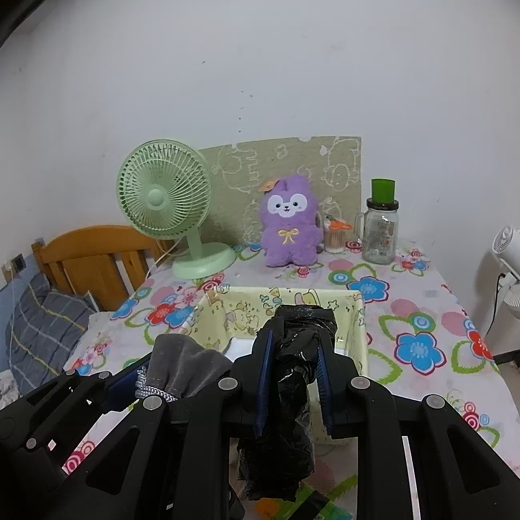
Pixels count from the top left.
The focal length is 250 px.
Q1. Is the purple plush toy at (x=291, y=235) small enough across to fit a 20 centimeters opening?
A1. Yes

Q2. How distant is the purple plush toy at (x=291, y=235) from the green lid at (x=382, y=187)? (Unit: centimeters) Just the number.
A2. 22.1

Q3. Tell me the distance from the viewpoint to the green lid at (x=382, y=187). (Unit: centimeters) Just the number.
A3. 45.9

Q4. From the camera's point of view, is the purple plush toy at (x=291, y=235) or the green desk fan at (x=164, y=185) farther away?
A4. purple plush toy

